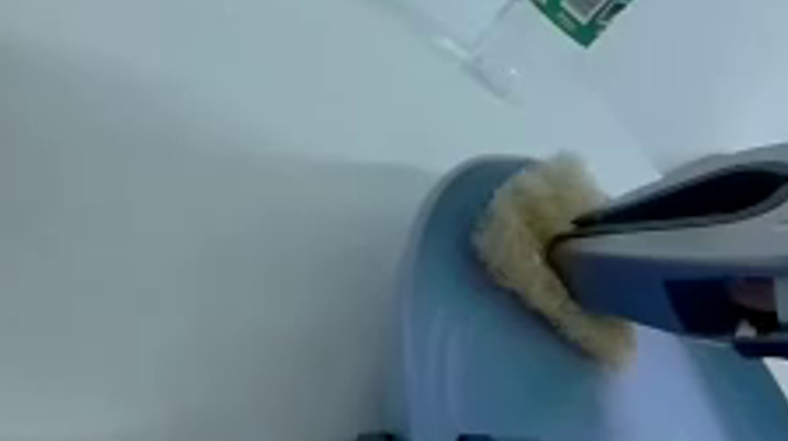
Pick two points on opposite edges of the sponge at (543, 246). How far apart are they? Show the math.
Real size: about 6.9 cm
Edge pixels: (527, 165), (562, 337)
Apparent size = sqrt((562 - 527)^2 + (337 - 165)^2) = 176 px
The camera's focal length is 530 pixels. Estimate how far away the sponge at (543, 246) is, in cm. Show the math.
Distance from the camera = focal length * real size / apparent size = 530 * 6.9 / 176 = 20.8 cm
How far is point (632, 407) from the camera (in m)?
0.21
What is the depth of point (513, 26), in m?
0.34
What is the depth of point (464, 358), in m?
0.16
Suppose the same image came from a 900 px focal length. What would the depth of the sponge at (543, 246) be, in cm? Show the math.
Distance from the camera = focal length * real size / apparent size = 900 * 6.9 / 176 = 35.3 cm
